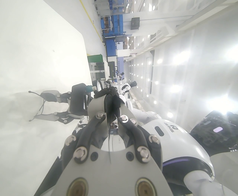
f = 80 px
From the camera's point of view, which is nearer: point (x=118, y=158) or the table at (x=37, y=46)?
Point (x=118, y=158).
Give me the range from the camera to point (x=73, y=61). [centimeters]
53.6 cm.
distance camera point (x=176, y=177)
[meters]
0.341 m.
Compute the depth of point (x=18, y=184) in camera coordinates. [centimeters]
21.3 cm.
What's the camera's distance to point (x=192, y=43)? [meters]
3.741 m.
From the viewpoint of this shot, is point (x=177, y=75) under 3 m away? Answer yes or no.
No.
